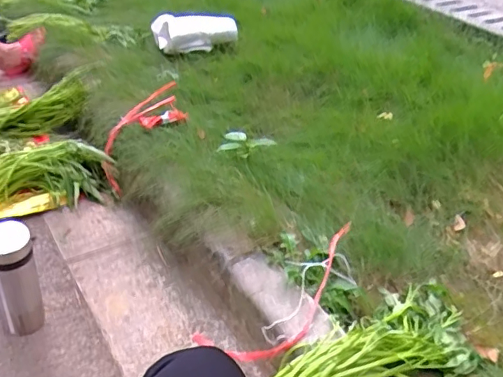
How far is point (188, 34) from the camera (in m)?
1.843
